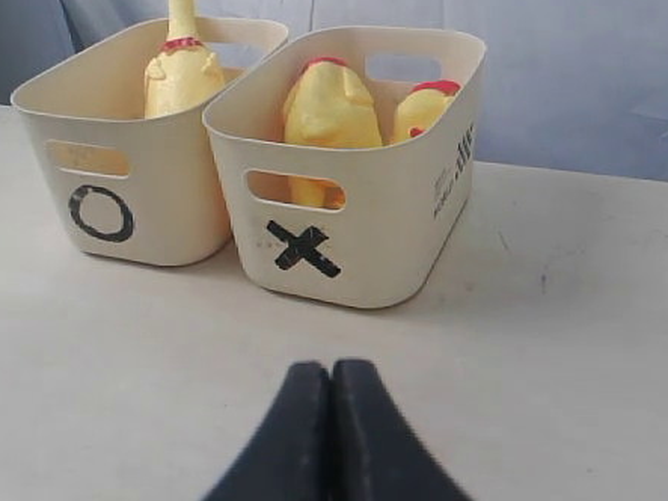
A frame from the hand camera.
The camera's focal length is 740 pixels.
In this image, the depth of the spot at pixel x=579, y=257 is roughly 607 millimeters.
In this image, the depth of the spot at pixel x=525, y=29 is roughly 777 millimeters.
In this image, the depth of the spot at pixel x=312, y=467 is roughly 87 millimeters.
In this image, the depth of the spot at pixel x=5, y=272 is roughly 654 millimeters.
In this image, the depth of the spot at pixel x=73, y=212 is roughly 640 millimeters.
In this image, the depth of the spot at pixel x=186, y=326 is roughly 572 millimeters.
